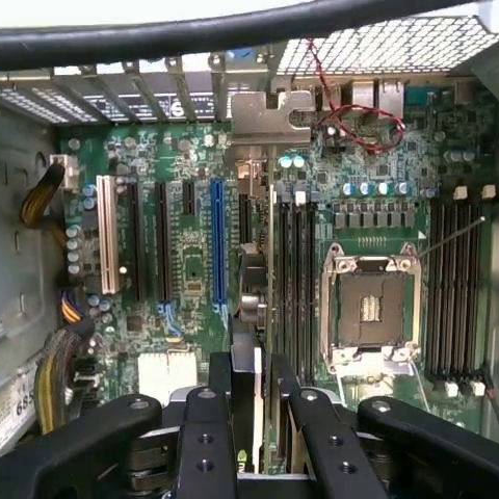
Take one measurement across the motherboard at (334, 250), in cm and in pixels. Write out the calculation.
True size ≈ 31.8 cm
Edge pixels: (66, 234), (488, 260)
Apparent size = √((488 − 66)² + (260 − 234)²) = 423 px
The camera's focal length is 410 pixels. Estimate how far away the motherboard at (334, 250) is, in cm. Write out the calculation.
Distance from the camera = focal length × true size ÷ apparent size = 410 × 31.8 ÷ 423 = 30.8 cm
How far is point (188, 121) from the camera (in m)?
0.299
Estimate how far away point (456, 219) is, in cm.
30.4
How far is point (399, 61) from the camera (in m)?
0.236
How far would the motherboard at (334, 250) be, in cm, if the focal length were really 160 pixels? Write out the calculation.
Distance from the camera = focal length × true size ÷ apparent size = 160 × 31.8 ÷ 423 = 12.0 cm
